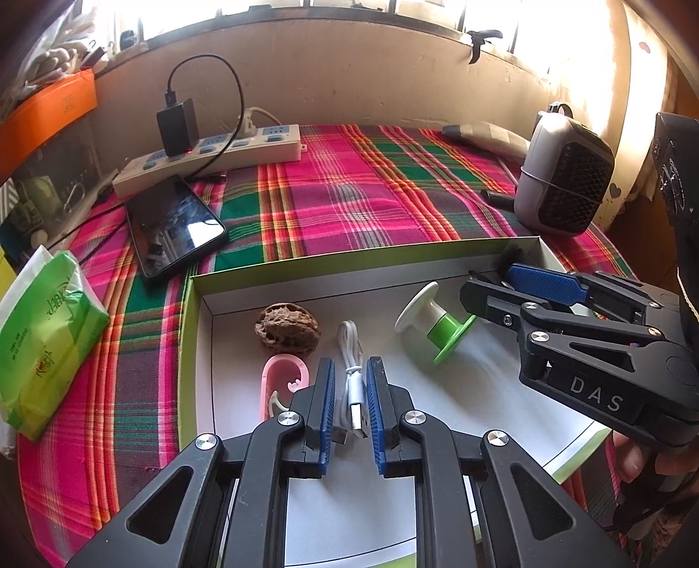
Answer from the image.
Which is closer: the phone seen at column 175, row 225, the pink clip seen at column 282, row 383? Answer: the pink clip
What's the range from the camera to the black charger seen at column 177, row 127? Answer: 21.8 centimeters
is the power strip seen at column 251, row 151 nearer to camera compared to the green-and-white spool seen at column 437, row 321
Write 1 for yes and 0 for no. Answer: 0
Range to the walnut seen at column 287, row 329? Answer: 11.9 centimeters
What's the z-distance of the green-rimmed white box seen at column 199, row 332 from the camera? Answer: 12.2 centimeters
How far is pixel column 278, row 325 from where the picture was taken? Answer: 11.8 centimeters
